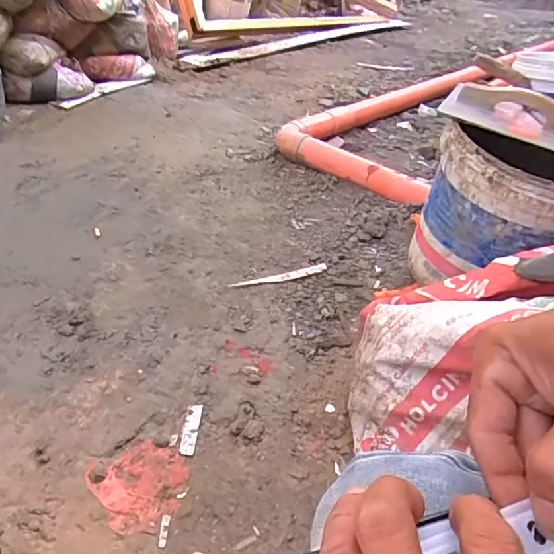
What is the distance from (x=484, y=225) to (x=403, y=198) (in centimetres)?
51.2

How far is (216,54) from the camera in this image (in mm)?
2509

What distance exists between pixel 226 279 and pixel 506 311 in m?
0.609

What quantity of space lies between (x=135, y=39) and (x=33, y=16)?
0.476 meters

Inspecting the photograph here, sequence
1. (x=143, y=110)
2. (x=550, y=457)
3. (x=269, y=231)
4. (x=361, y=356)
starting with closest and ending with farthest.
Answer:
(x=550, y=457) < (x=361, y=356) < (x=269, y=231) < (x=143, y=110)

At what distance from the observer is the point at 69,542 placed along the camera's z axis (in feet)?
1.816

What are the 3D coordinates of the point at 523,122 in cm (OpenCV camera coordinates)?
(42.0, -26.2, 82.0)

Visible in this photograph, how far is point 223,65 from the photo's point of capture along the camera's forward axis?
2.455 meters

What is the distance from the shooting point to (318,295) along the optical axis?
1.005 m

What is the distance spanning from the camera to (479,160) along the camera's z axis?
2.477 feet

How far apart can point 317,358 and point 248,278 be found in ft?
0.851

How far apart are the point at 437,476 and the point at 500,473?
34 mm

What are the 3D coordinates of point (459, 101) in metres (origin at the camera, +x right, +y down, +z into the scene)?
(0.315, -0.303, 0.832)

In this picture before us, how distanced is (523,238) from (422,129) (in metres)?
1.173

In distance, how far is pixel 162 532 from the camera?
0.605m

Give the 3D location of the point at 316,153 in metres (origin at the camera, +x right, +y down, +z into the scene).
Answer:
(0.115, -0.355, 1.382)

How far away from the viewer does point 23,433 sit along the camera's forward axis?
71.0 cm

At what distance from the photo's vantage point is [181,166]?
1.456 m

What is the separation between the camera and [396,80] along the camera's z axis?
2.559 metres

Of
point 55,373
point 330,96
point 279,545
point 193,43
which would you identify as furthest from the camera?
point 193,43

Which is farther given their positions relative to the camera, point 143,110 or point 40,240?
point 143,110

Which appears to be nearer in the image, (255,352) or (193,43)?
(255,352)
